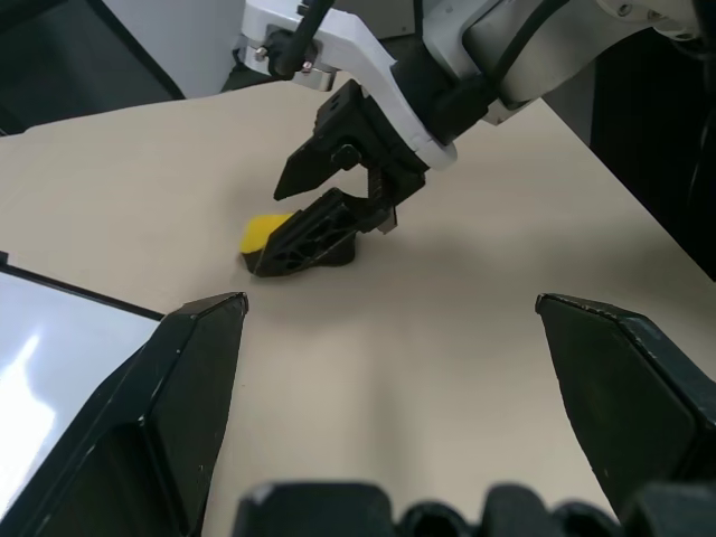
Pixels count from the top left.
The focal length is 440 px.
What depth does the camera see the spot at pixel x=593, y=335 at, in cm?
about 8.1 cm

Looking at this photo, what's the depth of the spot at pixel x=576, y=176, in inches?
about 13.1 in

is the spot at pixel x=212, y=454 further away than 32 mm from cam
yes

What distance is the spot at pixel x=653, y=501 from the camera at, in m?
about 0.050 m

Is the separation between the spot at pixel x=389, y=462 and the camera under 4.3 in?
no

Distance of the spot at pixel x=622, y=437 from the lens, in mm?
about 71 mm

